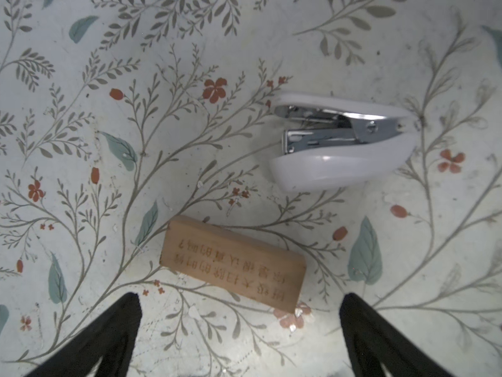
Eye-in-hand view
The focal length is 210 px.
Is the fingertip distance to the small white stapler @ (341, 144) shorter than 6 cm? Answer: no
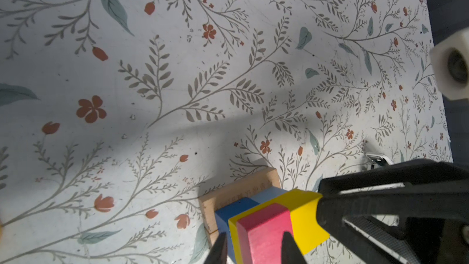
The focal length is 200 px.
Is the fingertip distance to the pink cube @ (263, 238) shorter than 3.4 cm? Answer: yes
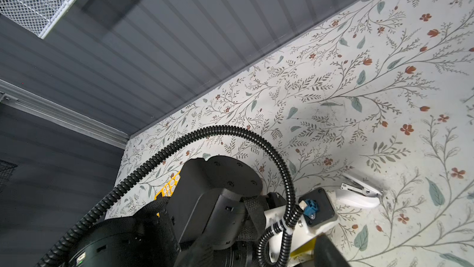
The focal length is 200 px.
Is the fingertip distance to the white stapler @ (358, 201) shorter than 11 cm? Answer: no
